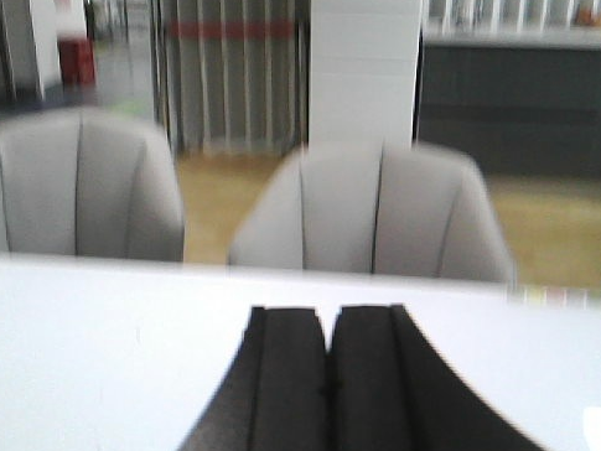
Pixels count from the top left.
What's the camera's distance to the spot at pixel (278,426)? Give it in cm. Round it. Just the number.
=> 8
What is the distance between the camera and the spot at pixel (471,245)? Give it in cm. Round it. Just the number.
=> 100
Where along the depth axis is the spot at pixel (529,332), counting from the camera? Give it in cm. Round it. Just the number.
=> 83
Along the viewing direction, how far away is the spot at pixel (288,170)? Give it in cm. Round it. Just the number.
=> 109
